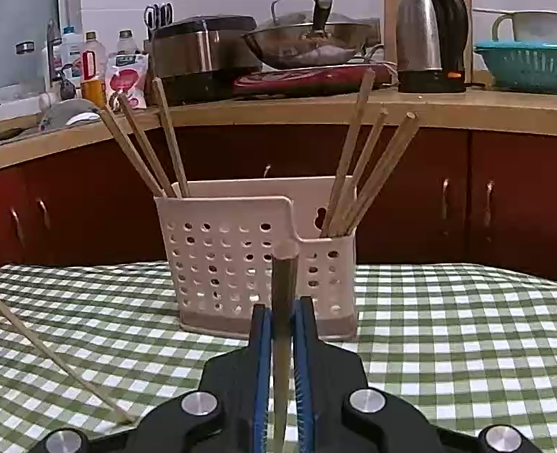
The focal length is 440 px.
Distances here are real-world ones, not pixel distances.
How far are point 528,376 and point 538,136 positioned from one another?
385mm

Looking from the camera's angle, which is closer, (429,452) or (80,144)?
(429,452)

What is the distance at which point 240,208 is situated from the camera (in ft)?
1.240

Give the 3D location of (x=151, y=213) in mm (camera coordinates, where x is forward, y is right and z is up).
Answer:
(1050, -311, 30)

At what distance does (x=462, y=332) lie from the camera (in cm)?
39.3

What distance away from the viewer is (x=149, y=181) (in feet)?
1.310

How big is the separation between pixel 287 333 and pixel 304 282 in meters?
0.275

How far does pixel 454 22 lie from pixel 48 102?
45.94 inches

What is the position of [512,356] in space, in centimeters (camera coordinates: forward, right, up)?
(34.2, 20.9, -11.9)

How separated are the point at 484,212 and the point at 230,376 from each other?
0.647 meters

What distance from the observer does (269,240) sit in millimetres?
384

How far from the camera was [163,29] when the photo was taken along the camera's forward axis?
1064mm

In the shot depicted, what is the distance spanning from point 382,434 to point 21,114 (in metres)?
1.481

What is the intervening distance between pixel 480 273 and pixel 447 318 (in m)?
0.128

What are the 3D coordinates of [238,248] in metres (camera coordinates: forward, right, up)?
(0.393, -0.036, -0.020)

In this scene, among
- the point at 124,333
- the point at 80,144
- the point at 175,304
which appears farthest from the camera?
the point at 80,144

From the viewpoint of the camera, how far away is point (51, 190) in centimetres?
82.1

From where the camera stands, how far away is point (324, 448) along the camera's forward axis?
6.9cm

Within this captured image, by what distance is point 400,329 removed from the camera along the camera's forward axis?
413 millimetres

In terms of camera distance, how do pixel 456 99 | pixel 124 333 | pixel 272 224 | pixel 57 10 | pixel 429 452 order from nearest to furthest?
1. pixel 429 452
2. pixel 272 224
3. pixel 124 333
4. pixel 456 99
5. pixel 57 10

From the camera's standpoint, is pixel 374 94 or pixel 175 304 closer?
pixel 175 304

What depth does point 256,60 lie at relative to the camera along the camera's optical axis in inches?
46.26

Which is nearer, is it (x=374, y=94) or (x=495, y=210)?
(x=495, y=210)
